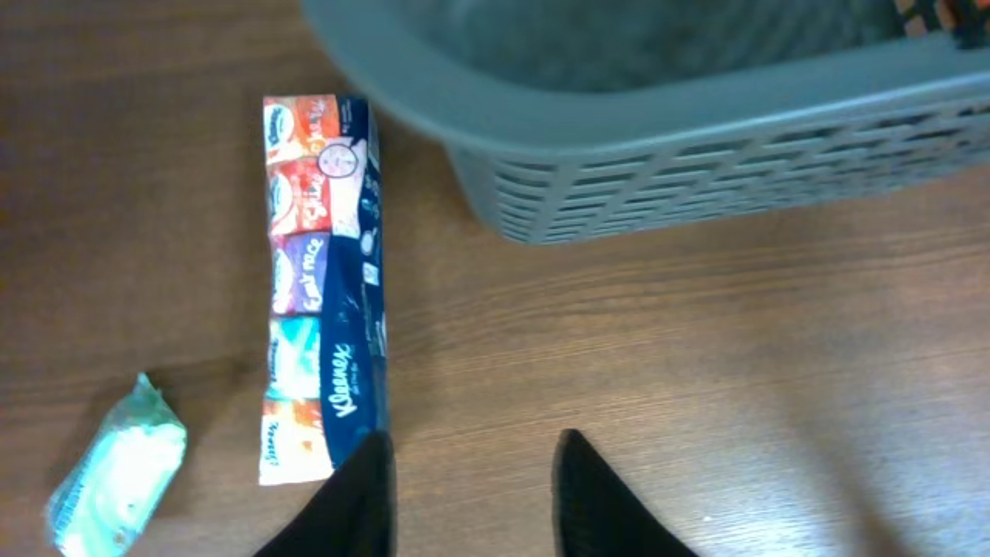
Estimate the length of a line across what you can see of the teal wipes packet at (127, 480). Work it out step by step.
Physical span ≈ 5.6 cm
Edge pixels: (86, 452), (158, 501)
Span in pixels = √((158 − 86)² + (501 − 452)²) = 87 px
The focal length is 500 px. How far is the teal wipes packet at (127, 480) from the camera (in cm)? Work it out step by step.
Distance from the camera = focal length × physical span ÷ span in pixels = 500 × 5.6 ÷ 87 = 32.2 cm
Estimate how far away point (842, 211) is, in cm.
40.7
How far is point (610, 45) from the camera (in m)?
0.397
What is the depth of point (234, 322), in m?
0.384
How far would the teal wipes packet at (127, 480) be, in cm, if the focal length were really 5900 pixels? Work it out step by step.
Distance from the camera = focal length × physical span ÷ span in pixels = 5900 × 5.6 ÷ 87 = 379.8 cm
